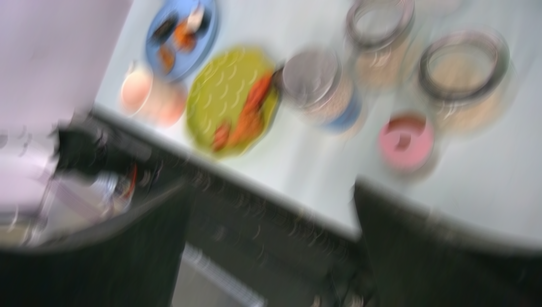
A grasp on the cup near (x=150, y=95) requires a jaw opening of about 0.082 metres.
